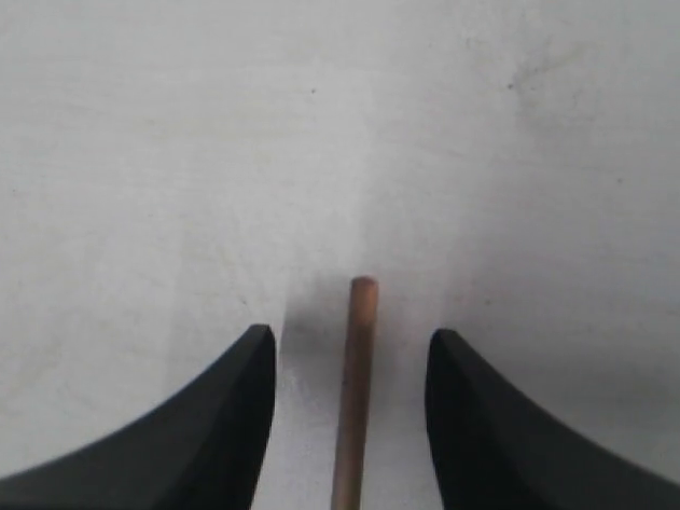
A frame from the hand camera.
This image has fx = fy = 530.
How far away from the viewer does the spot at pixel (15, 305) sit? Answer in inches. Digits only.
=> 6.1
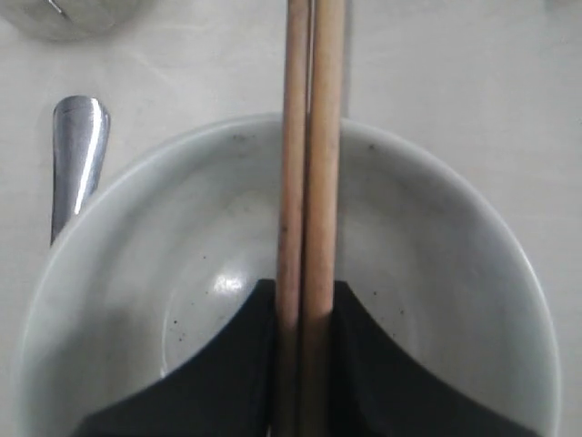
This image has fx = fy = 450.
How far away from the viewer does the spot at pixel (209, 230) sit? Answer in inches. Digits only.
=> 6.0
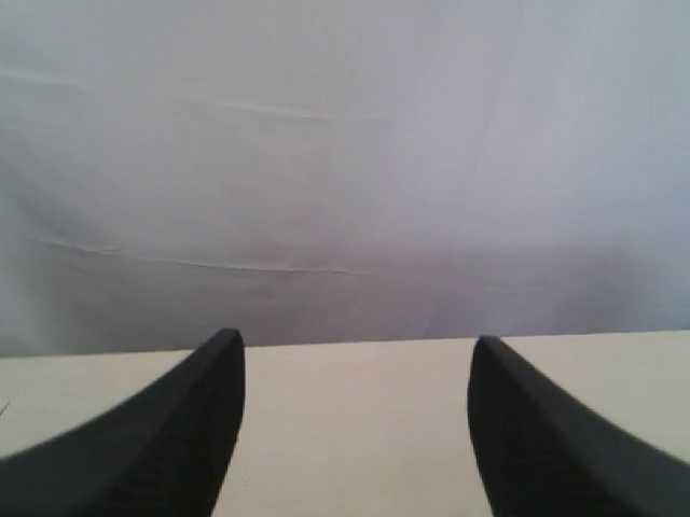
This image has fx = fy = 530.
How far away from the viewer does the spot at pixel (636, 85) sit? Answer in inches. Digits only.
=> 29.5
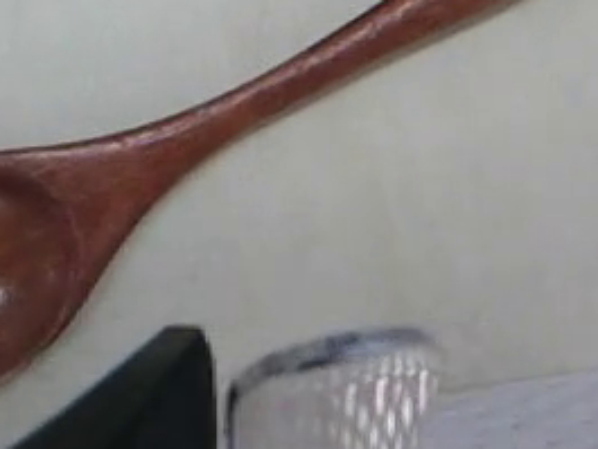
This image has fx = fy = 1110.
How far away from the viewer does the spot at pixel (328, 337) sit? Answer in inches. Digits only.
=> 8.5
